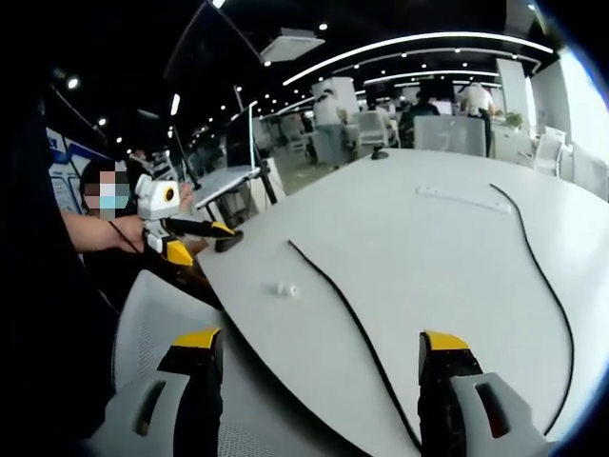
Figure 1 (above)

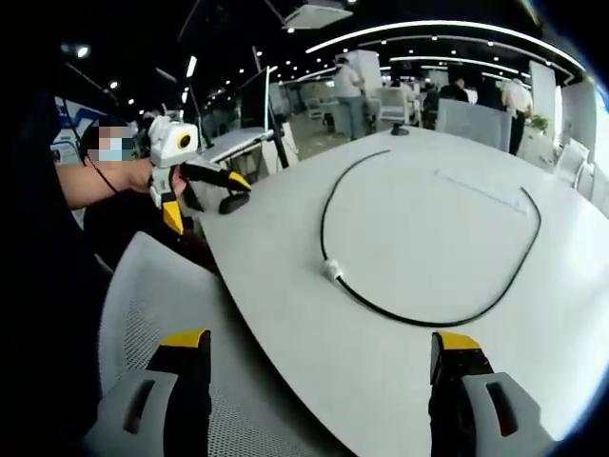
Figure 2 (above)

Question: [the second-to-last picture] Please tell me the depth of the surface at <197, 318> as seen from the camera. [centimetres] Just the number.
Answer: 31.3

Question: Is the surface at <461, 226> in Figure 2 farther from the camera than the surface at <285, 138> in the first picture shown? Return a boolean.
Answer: False

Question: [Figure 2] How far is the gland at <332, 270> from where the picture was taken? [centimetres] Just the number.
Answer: 28.6

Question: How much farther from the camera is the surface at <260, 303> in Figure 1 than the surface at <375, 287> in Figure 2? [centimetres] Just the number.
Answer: 8.1

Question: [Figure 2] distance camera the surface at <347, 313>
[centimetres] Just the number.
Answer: 24.3

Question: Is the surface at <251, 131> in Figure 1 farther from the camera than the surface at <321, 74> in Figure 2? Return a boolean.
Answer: False

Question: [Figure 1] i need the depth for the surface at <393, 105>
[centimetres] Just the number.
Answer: 289.3

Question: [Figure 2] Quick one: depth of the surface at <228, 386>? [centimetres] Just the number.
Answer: 18.1

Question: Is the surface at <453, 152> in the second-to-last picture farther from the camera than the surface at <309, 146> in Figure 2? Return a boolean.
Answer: False

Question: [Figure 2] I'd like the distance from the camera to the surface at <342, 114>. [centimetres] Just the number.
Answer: 329.2

